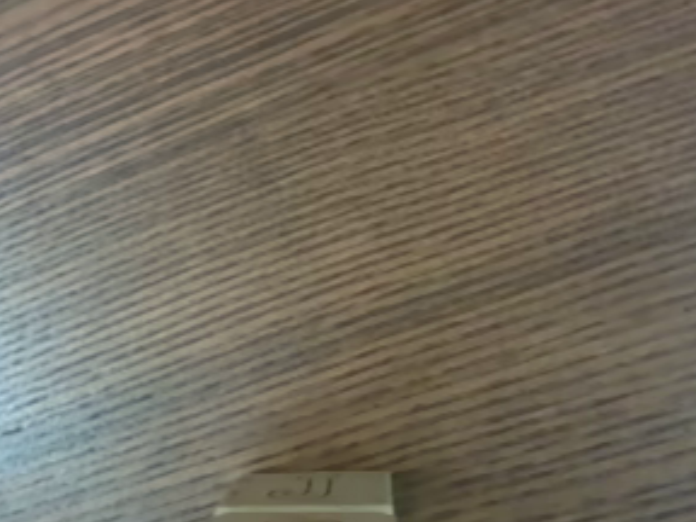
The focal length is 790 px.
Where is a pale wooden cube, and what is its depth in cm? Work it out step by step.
Location: (267, 491)
Endpoints: (228, 493), (392, 493)
Span in pixels = 392 - 228 = 164 px
True span ≈ 3.0 cm
Distance = focal length × true span / span in pixels = 790 × 3.0 / 164 = 14.5 cm
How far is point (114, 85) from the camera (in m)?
0.16
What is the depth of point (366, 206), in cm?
15.5
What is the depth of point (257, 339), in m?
0.16
